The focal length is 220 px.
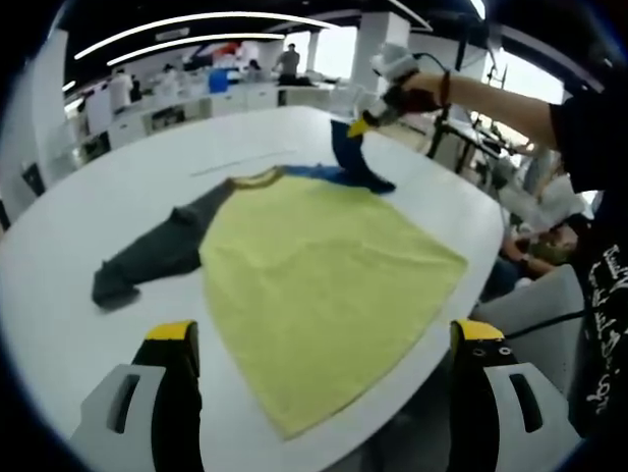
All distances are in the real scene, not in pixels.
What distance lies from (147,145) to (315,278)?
2.814ft

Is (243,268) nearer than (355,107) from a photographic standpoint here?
Yes

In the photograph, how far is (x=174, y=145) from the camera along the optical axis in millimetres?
591

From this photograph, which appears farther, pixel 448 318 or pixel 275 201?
pixel 275 201

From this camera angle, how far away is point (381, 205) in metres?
0.41

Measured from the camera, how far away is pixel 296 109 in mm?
1026

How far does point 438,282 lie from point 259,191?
0.35m

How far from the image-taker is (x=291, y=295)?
25.2 cm

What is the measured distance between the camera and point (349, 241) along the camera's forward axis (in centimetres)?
32.7

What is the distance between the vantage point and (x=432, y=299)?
259 millimetres

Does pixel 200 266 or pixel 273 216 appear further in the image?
pixel 273 216

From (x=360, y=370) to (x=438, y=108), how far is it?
38.4cm

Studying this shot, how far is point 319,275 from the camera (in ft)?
0.91

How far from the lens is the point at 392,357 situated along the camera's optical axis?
0.20 metres

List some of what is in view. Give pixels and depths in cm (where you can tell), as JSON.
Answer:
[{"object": "yellow shirt", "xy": [325, 289], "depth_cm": 26.3}, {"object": "white bench", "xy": [121, 197]}]

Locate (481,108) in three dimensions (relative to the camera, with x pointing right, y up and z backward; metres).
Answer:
(0.253, 0.193, -0.209)

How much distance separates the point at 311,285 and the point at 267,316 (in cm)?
6.8

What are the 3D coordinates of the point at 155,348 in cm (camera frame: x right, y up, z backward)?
(-7.5, -5.2, -7.0)
